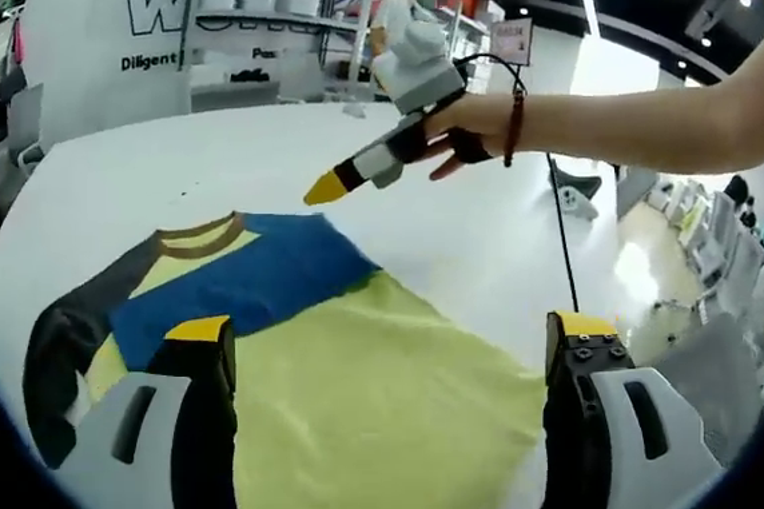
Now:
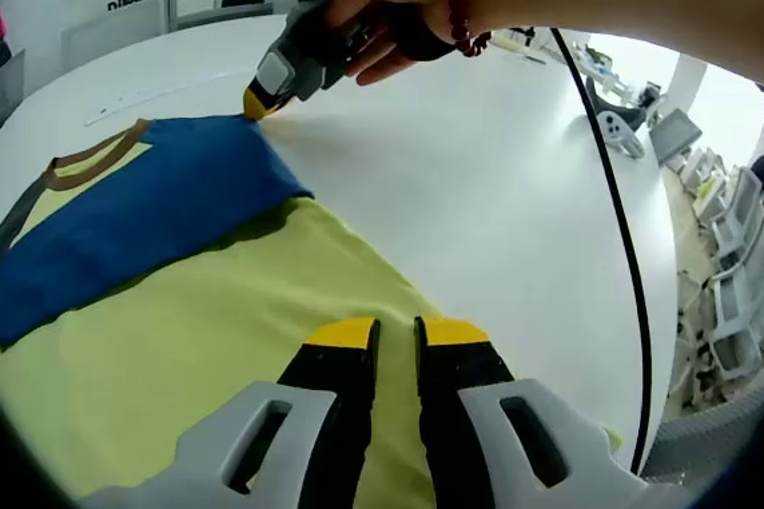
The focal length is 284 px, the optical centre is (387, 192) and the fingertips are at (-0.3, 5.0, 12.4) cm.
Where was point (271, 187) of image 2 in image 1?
[360, 264]
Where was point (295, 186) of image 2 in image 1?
[373, 263]
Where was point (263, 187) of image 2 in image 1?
[355, 264]
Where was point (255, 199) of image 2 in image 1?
[353, 271]
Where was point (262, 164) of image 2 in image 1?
[349, 251]
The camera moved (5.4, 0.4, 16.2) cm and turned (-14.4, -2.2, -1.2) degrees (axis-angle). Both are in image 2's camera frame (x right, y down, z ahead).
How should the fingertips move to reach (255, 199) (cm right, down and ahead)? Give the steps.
In image 1: (353, 271)
Lens distortion: too large to triangulate
Depth by eye ≈ 15.5 cm
Right of the camera ≈ -7.8 cm
Down from the camera ≈ 0.4 cm
Offset = (right, down, depth) − fingertips = (-7.8, 0.4, 15.5) − (-0.3, 5.0, 12.4) = (-7.5, -4.6, 3.1) cm
Between the fingers? no
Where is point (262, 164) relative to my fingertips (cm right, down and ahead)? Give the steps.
In image 1: (349, 251)
Lens distortion: too large to triangulate
Depth by eye ≈ 17.9 cm
Right of the camera ≈ -8.5 cm
Down from the camera ≈ -1.9 cm
Offset = (right, down, depth) − fingertips = (-8.5, -1.9, 17.9) − (-0.3, 5.0, 12.4) = (-8.2, -6.9, 5.5) cm
Between the fingers? no
